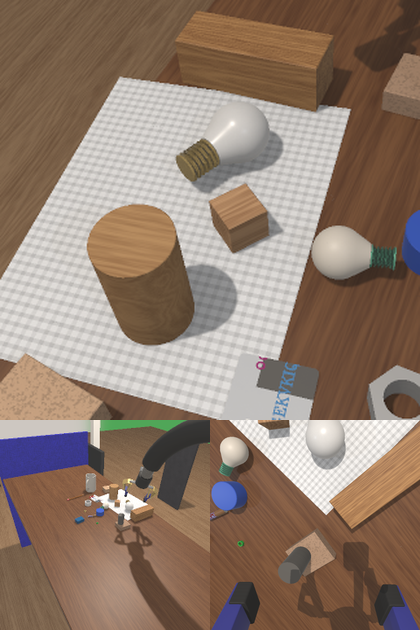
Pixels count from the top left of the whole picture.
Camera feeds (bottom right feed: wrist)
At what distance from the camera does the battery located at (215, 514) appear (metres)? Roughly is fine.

Roughly 0.30 metres.

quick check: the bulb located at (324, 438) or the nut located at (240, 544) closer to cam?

the bulb

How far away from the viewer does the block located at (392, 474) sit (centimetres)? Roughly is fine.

I'd say 18 centimetres.

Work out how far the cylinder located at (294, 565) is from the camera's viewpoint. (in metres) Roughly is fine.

Its depth is about 0.21 metres.

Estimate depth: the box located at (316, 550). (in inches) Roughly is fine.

10 inches, roughly.

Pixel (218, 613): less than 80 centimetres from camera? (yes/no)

yes

